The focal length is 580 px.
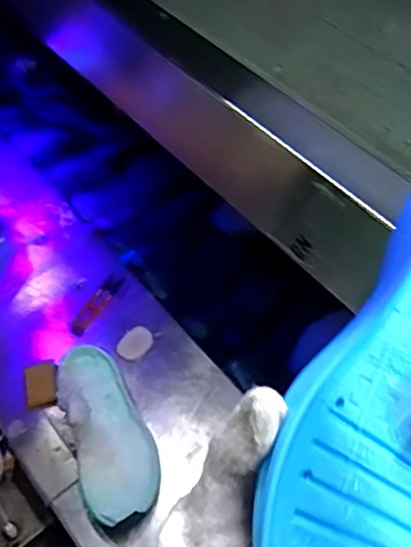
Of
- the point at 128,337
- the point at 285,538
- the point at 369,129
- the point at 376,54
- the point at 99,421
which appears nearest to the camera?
the point at 285,538

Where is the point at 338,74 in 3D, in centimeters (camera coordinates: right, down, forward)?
(10.0, -15.0, 41.9)

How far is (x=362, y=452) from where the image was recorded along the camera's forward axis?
251 millimetres

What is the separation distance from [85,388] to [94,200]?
1.186 feet

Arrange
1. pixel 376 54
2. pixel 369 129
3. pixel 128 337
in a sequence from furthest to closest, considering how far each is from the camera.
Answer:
pixel 128 337, pixel 376 54, pixel 369 129

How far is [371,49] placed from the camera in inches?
17.26

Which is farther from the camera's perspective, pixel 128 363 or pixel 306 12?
pixel 128 363

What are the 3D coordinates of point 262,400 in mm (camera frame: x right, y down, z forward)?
(24, 53, 243)

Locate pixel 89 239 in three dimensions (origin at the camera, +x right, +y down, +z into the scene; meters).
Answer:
(-0.167, -0.051, 0.846)

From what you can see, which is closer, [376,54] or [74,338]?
[376,54]

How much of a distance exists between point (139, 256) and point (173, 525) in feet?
2.007

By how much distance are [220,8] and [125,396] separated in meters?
0.441

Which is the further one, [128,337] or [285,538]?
[128,337]

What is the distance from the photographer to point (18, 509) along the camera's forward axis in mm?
679

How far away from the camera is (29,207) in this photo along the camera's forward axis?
0.870m

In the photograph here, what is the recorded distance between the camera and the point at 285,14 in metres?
0.461

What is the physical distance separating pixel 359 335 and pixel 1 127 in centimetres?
92.3

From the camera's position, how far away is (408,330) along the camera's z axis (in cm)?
25.6

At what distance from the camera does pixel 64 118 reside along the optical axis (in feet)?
3.217

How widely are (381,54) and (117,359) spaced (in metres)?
0.464

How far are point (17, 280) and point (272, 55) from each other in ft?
1.691

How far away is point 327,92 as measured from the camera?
1.323 feet

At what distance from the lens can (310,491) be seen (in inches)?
9.66
